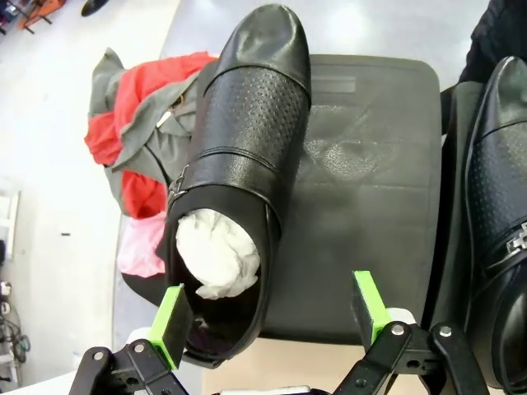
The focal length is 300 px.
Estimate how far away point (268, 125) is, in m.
0.190
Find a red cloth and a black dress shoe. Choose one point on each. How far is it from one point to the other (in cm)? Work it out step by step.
Red cloth: at (143, 193), depth ≈ 69.9 cm
Black dress shoe: at (239, 174), depth ≈ 16.9 cm
Gap in the image plane ≈ 28.7 cm
Depth gap = 69.9 - 16.9 = 53.0 cm
Straight-line distance = sqrt(gap in the image plane^2 + depth gap^2) = sqrt(28.7^2 + 53.0^2) = 60.3 cm
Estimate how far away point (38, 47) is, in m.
2.048
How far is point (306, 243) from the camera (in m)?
0.251
